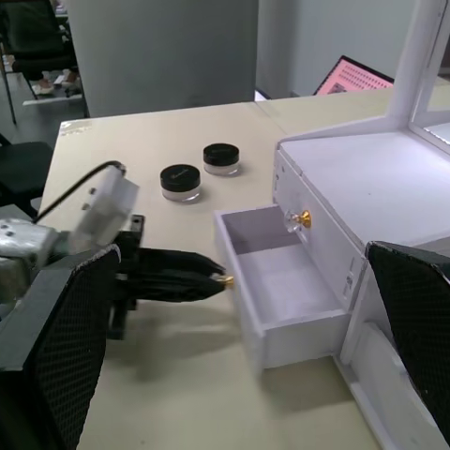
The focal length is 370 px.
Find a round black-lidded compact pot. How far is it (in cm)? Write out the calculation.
Location: (180, 178)
Opposite edges: (160, 182), (200, 182)
Size in pixels = 200 − 160 = 40 px
Actual size ≈ 5.2 cm
Distance from the camera = focal length × actual size ÷ size in pixels = 370 × 5.2 ÷ 40 = 48.1 cm
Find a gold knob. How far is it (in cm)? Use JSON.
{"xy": [303, 217], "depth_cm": 29.6}
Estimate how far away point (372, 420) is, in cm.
24.6
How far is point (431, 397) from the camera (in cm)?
7.6
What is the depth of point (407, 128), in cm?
35.8
